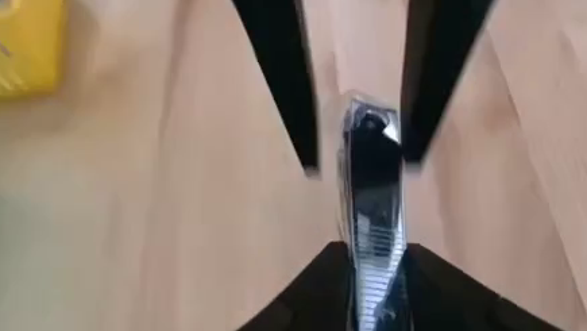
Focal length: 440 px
**Question:** Is the spot at column 108, row 14 or the spot at column 509, row 112 the nearer one?
A) the spot at column 108, row 14 B) the spot at column 509, row 112
**Answer:** B) the spot at column 509, row 112

**Question:** Which is closer: the shiny metal nail clipper at column 371, row 261, the spot at column 69, row 310?
A) the spot at column 69, row 310 B) the shiny metal nail clipper at column 371, row 261
**Answer:** B) the shiny metal nail clipper at column 371, row 261

**Question:** Answer this for the image: the spot at column 327, row 203 closer to the camera than the spot at column 130, row 10?
A) Yes B) No
**Answer:** A) Yes

**Question:** camera to the spot at column 543, row 103 distance pls
A) 33.3 cm B) 22.1 cm
**Answer:** B) 22.1 cm

**Question:** How far away does the spot at column 207, row 230 sit from the point where this was shot?
A) 10.7 cm B) 19.8 cm
**Answer:** B) 19.8 cm

**Question:** The shiny metal nail clipper at column 371, row 261 from the spot at column 543, row 103, distance?
A) 35.4 cm B) 17.9 cm
**Answer:** B) 17.9 cm

